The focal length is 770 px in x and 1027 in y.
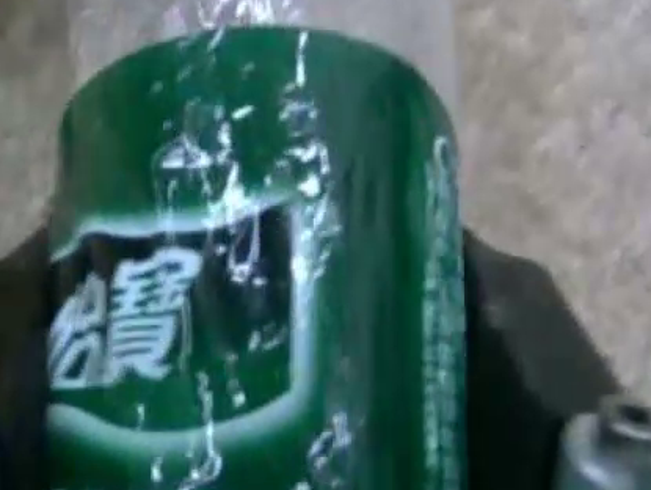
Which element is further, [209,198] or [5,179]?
[5,179]

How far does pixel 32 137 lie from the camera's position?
0.439ft

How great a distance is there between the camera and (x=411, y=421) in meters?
0.09

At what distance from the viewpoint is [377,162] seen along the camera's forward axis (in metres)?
0.10

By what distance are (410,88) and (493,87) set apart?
0.210ft

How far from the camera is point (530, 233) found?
0.508 feet

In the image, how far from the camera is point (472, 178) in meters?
0.15

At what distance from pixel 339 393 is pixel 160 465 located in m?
0.02

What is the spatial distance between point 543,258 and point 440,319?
0.06m

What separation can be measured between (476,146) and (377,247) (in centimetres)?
6.9

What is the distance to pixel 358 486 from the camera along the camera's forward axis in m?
0.09

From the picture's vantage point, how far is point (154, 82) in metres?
0.09

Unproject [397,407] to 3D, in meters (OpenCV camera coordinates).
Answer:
(0.008, 0.014, 0.091)

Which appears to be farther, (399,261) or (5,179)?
(5,179)

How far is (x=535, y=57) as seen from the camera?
0.17 meters

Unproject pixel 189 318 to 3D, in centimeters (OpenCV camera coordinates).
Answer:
(-1.6, 0.6, 8.7)

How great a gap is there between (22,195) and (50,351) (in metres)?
0.05

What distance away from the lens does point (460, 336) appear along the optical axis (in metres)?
0.10

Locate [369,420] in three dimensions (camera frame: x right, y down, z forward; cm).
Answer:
(0.4, 1.5, 8.8)

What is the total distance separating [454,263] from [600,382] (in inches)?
0.78

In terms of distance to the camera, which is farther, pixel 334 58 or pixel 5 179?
pixel 5 179
